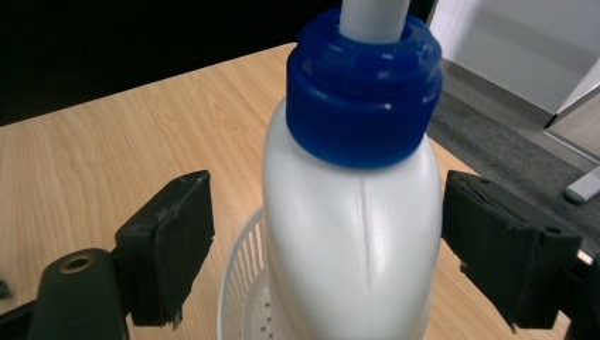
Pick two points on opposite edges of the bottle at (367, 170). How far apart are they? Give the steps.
True size ≈ 3.9 cm
Opposite edges: (263, 170), (437, 170)
Size in pixels = 437 − 263 = 174 px
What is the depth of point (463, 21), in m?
1.405
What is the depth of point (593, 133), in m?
1.307
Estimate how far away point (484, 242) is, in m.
0.075
